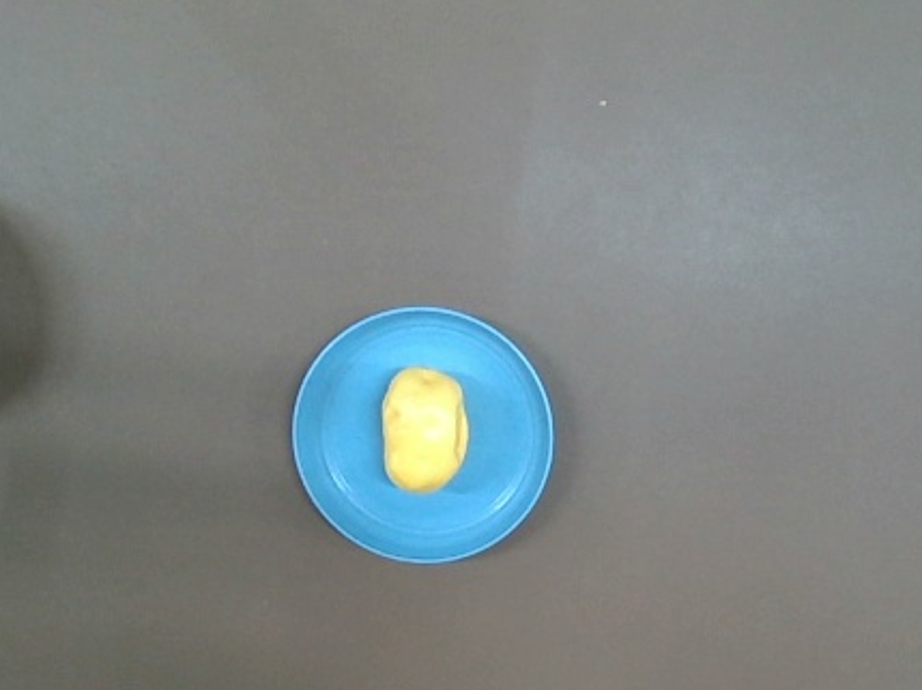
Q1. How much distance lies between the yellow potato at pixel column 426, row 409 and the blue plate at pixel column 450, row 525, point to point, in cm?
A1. 10.8cm

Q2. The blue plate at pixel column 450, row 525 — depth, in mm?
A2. 662mm

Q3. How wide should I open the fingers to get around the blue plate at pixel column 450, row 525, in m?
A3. 0.201m

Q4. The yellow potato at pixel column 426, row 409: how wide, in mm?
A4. 62mm

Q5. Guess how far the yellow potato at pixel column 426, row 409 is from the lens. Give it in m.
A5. 0.604m

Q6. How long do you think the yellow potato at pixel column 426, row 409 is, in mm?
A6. 93mm

